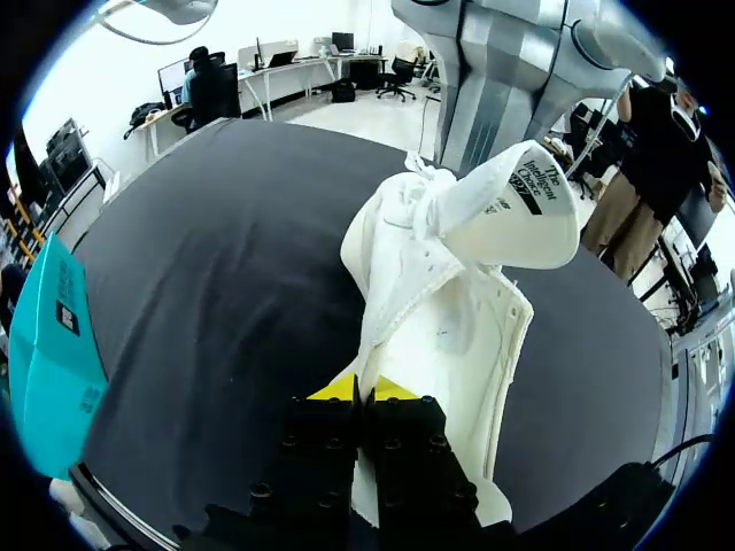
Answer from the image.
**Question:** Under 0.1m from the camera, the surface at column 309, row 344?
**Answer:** No.

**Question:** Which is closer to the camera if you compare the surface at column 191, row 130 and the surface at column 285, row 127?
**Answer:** The surface at column 285, row 127.

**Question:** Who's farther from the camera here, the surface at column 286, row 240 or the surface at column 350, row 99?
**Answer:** The surface at column 350, row 99.

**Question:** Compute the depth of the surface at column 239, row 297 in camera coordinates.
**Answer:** About 0.252m.

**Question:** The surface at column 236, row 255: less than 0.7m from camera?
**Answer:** Yes.

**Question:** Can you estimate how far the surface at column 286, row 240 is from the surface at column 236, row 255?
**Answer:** About 0.072m.

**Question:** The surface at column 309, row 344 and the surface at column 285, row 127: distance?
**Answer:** About 0.573m.

